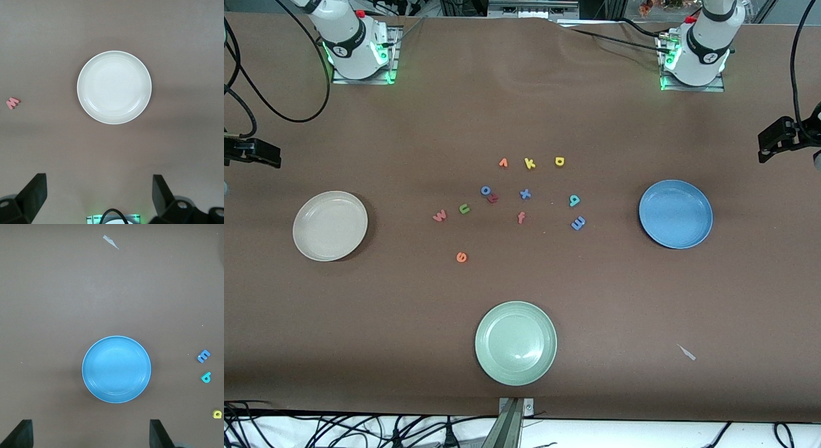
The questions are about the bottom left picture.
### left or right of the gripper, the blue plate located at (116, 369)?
Right

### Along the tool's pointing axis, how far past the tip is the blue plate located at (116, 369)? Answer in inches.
Approximately 16.4 in

